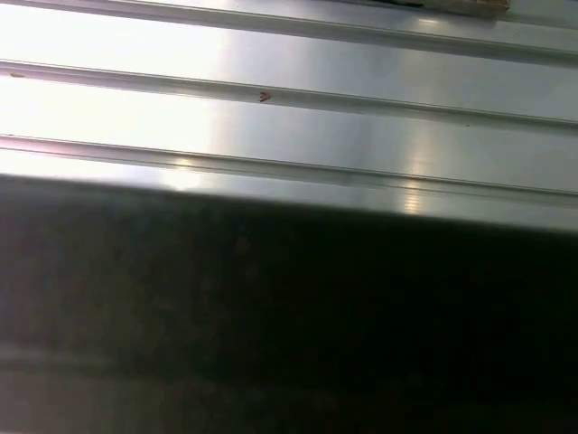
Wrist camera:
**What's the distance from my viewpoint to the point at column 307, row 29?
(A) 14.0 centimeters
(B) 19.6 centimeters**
B

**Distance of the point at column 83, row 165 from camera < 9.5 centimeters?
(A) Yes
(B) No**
B

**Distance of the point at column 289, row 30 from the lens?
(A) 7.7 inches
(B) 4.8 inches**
A

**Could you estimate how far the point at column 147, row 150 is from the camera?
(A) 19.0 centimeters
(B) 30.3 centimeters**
A

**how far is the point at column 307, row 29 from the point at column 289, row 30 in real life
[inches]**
0.4 inches

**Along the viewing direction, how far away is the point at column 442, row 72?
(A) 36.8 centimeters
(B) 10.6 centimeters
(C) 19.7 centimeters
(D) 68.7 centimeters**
C

